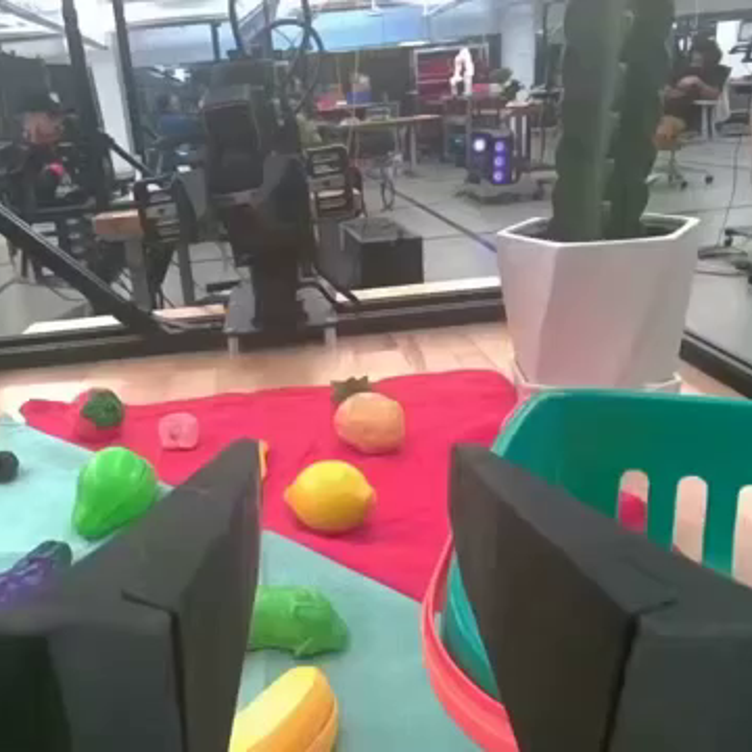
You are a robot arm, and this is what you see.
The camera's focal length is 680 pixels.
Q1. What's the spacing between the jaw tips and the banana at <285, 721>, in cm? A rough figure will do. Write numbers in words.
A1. Nineteen centimetres

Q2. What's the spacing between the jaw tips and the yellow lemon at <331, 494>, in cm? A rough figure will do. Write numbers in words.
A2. Thirty centimetres

